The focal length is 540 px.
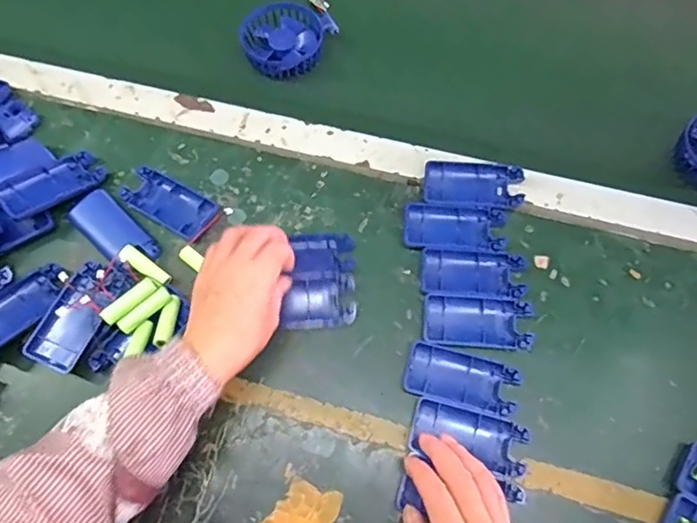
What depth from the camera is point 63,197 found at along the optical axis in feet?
1.694

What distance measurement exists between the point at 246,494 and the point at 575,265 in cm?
35.6

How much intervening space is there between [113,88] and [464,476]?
52.3 cm

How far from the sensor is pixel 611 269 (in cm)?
50.1

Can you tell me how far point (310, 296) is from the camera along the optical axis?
1.576ft

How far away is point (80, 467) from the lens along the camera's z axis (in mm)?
360

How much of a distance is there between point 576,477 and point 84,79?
24.48 inches

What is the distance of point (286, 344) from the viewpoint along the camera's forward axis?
479 millimetres

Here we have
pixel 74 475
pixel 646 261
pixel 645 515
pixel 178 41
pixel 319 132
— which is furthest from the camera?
pixel 178 41

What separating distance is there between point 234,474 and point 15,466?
0.159 m

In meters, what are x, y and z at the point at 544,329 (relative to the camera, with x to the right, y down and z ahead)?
(0.175, 0.061, 0.478)

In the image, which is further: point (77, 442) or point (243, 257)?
point (243, 257)

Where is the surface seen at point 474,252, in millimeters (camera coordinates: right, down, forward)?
(117, -8, 498)

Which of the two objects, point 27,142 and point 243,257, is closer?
point 243,257

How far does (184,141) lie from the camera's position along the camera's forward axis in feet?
1.834

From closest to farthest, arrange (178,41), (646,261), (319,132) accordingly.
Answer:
1. (646,261)
2. (319,132)
3. (178,41)

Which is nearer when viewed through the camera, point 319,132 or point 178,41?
point 319,132

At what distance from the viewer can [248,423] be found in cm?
45.5

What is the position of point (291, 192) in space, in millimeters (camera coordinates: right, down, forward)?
(-57, -69, 535)

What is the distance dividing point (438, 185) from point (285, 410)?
25.8 centimetres

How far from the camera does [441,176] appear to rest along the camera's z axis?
528 mm

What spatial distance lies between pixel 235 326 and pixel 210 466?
0.128 meters

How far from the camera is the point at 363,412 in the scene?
0.455 metres
